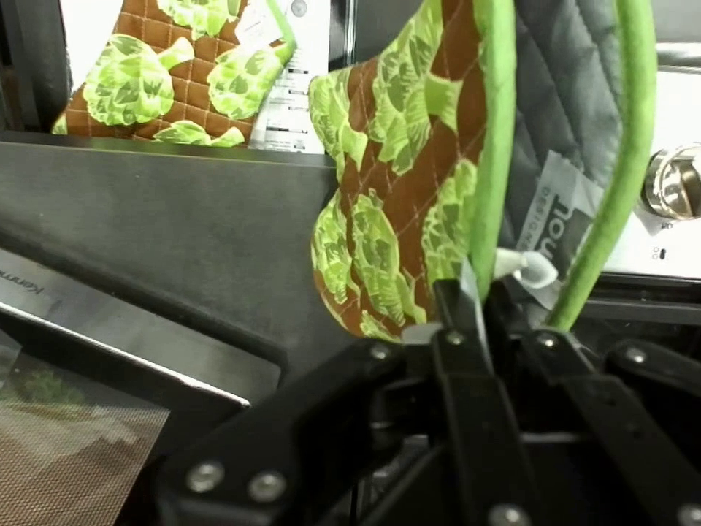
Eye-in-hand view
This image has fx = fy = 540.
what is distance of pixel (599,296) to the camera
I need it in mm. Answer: 359 mm
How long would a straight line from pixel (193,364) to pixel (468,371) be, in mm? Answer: 351 mm
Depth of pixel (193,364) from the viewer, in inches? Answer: 16.8 in
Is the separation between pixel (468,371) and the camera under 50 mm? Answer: No
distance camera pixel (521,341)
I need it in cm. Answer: 13.0 cm
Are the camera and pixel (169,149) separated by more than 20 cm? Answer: Yes
